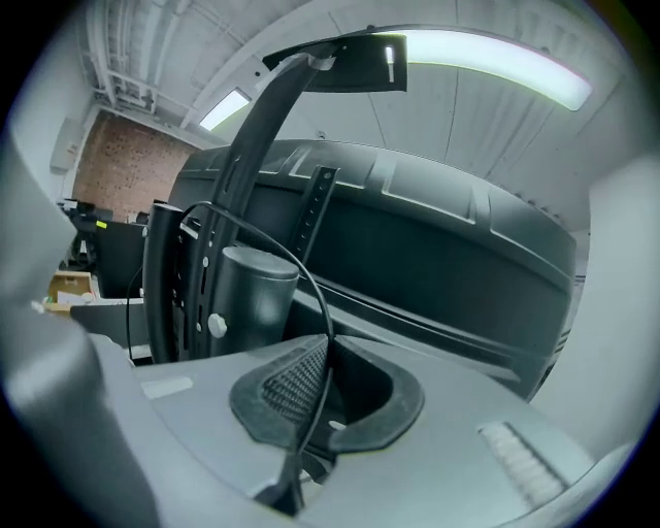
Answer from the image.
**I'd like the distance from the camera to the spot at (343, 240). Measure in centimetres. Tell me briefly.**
Looking through the camera, the spot at (343, 240) is about 19cm away.

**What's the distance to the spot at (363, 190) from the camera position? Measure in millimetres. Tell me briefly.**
The spot at (363, 190) appears at a camera distance of 196mm.

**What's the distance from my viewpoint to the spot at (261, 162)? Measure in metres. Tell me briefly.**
Along the camera's viewing axis, the spot at (261, 162) is 0.13m out.

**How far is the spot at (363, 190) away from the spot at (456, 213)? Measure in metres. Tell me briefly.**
A string stretched from the spot at (363, 190) to the spot at (456, 213) would measure 0.13m.

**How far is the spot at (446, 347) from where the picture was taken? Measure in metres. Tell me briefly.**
The z-distance from the camera to the spot at (446, 347) is 0.10m.

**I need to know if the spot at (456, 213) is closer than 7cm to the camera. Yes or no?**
No.

